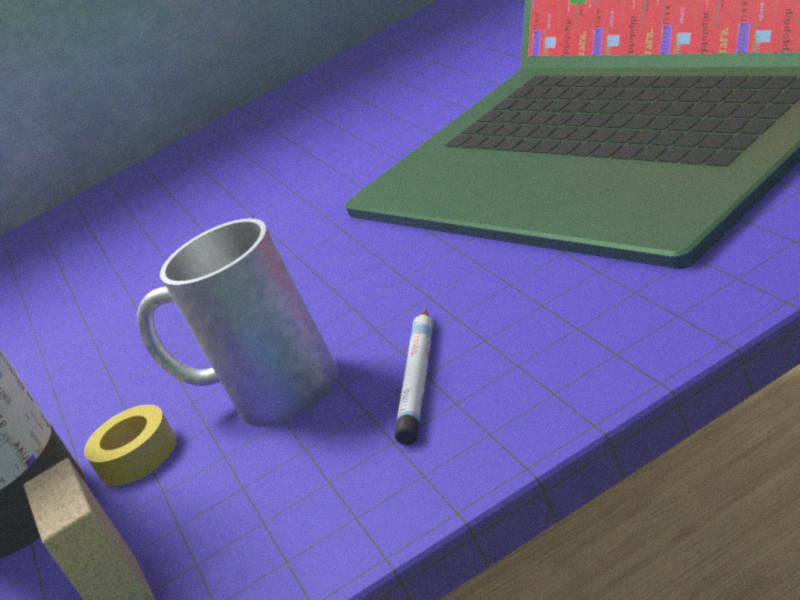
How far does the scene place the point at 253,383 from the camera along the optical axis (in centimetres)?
68.2

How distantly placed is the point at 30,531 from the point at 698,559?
0.96 metres

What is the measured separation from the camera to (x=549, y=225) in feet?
2.45

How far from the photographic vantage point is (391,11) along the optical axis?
130.4cm

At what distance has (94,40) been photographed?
1.19 metres

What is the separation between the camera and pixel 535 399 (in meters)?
0.62

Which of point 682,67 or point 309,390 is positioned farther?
point 682,67

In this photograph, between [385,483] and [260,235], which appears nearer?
[385,483]

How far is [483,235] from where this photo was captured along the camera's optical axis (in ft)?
2.58

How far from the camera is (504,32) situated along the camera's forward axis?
1137 mm

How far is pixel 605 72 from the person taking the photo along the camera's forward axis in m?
0.92

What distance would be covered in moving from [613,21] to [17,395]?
0.53 metres

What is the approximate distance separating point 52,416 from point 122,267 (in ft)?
0.71

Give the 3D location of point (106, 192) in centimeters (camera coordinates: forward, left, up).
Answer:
(120.2, 29.8, 10.9)

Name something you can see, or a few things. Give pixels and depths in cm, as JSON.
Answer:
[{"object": "marker", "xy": [414, 380], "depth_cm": 65.6}, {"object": "box", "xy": [84, 537], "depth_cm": 55.2}]

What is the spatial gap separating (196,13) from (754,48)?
62.0 centimetres

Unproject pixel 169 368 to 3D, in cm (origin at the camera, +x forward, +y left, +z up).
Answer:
(71.9, 14.0, -4.2)
